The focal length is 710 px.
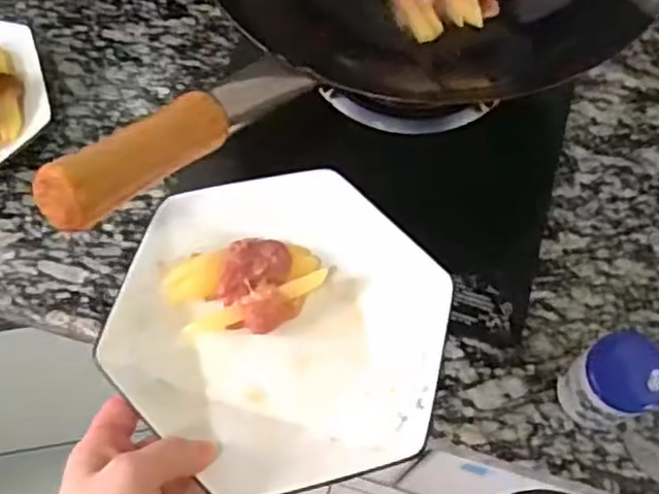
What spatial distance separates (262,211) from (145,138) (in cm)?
11.8

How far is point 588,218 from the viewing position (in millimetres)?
631

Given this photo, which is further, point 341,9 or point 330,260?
point 341,9

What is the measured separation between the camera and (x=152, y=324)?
423mm

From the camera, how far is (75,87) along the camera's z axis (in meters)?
0.683

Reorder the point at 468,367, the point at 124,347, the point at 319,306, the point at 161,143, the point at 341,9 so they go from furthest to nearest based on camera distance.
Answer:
the point at 341,9 → the point at 468,367 → the point at 319,306 → the point at 124,347 → the point at 161,143

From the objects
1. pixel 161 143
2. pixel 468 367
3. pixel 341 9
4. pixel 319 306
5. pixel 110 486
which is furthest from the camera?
pixel 341 9

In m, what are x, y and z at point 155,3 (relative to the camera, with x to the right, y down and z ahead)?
(-0.178, -0.248, 0.726)

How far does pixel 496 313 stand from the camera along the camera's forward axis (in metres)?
0.584

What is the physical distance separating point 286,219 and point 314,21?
26.7cm

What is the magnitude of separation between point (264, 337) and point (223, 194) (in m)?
0.095

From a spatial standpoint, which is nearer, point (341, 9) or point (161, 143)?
point (161, 143)

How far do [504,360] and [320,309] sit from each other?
0.205 metres

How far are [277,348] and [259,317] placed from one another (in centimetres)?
2.4

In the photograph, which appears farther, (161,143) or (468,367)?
(468,367)

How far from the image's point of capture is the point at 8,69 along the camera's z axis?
64.8 cm

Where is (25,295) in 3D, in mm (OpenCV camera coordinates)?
(-256, 41, 597)

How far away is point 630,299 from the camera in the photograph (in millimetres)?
604

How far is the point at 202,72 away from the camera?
688 mm

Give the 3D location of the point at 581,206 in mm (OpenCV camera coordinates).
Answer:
(225, -36, 636)

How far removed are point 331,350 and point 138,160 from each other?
166mm

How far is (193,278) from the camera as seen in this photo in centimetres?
44.5

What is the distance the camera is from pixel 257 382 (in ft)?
1.391
